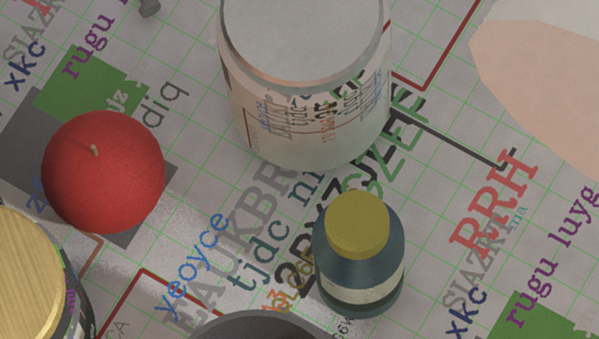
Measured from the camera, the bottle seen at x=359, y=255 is 98 cm away.
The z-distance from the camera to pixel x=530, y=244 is 107 cm.
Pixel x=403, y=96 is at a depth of 110 cm.
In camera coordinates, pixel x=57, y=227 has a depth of 109 cm.
